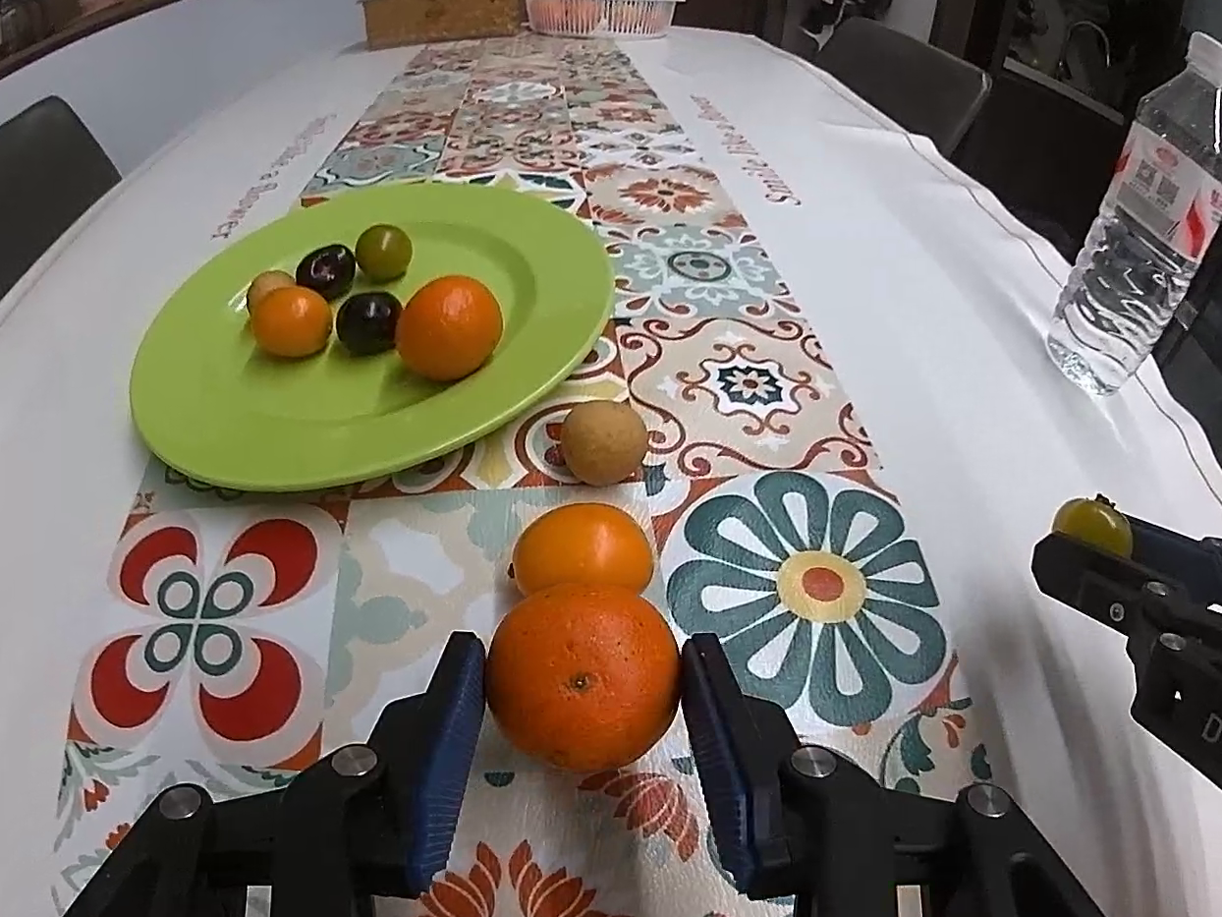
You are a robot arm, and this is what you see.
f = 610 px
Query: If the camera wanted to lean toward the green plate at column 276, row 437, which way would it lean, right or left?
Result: left
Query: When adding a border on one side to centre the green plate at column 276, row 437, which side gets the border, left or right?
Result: left
